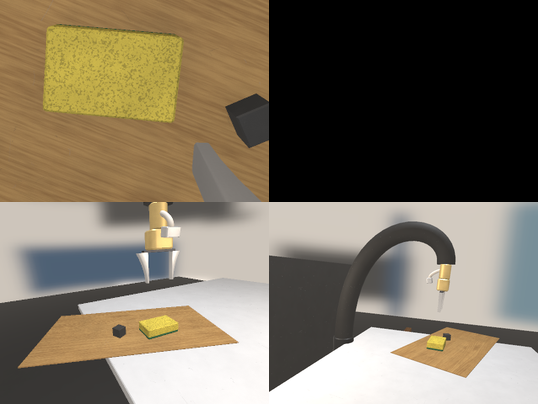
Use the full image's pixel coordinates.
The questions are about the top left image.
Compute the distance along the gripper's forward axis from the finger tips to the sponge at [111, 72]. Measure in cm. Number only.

13.5

